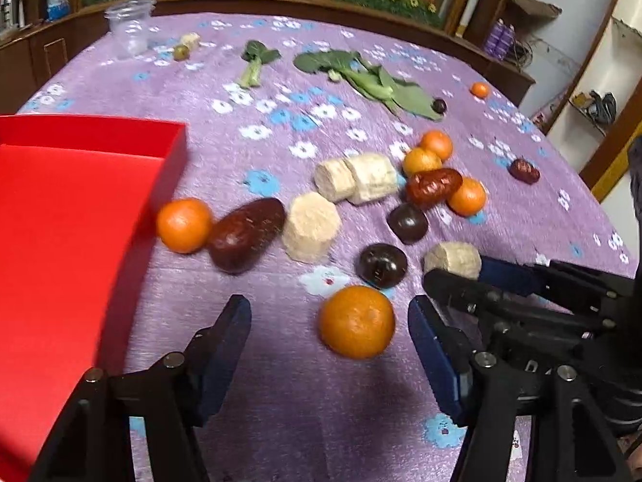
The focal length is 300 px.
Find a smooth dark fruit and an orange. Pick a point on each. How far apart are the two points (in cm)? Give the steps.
Smooth dark fruit: pixel (383, 265), depth ~ 15.9 cm
Orange: pixel (355, 322), depth ~ 12.2 cm
Offset in the image plane ~ 2.6 cm
Depth offset = 15.9 - 12.2 = 3.7 cm
Distance = sqrt(offset in the image plane**2 + depth offset**2) = sqrt(2.6**2 + 3.7**2) = 4.5 cm
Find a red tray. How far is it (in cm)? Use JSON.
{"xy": [85, 204], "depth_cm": 15.0}
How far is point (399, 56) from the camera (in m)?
0.52
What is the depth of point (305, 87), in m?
0.32
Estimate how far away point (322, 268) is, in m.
0.17
